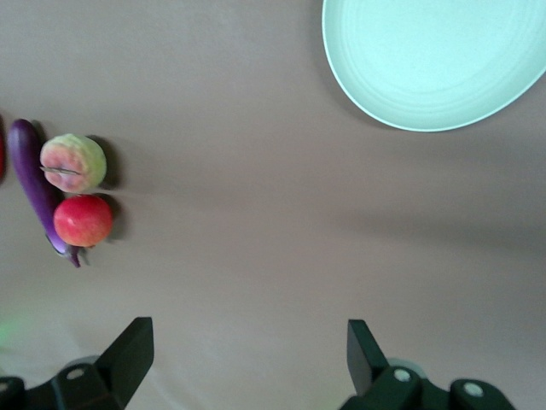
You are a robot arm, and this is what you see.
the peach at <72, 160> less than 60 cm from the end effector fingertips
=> Yes.
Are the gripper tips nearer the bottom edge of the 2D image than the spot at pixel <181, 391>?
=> No.
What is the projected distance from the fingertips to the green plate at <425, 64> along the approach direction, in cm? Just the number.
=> 20.1
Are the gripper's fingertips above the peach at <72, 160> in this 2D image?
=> No.
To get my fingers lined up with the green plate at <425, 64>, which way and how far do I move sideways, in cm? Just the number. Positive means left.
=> -17.0
